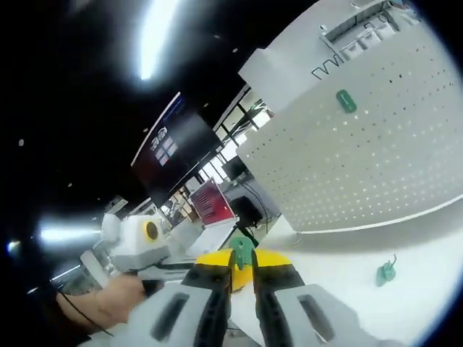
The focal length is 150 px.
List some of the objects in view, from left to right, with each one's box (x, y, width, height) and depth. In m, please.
1. large black monitor: [132, 94, 89, 113]; 0.695 m
2. laptop: [186, 179, 52, 78]; 0.836 m
3. black chair: [229, 196, 34, 32]; 2.715 m

